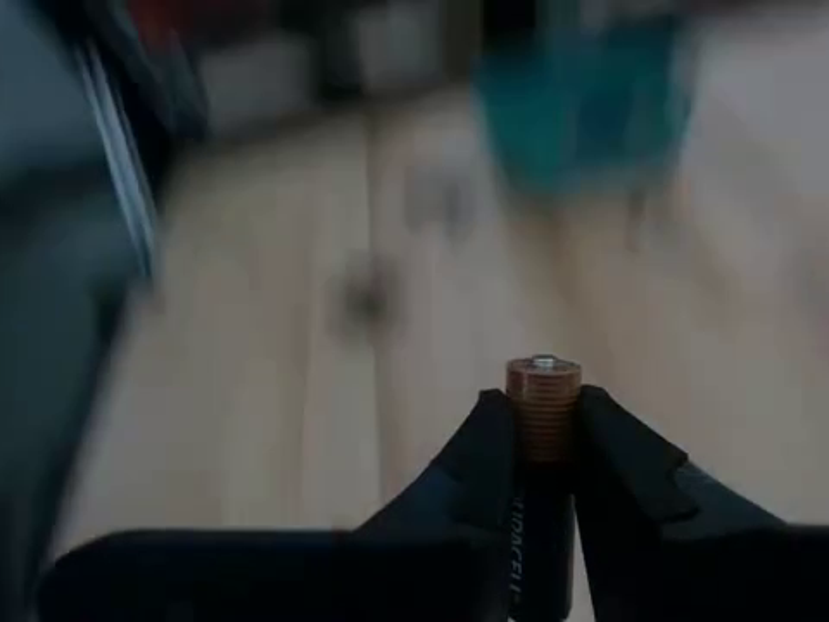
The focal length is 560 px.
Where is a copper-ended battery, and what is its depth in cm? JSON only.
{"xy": [544, 377], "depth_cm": 9.4}
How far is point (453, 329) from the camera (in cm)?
36.2
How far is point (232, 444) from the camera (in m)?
0.34
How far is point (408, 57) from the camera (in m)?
0.56
